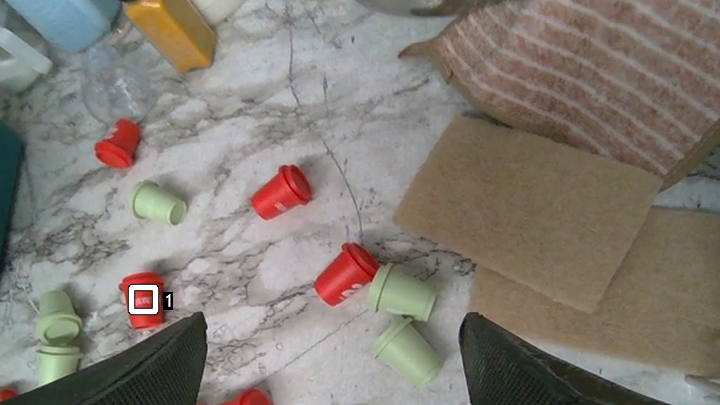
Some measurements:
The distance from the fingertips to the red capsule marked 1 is 28.7 centimeters.
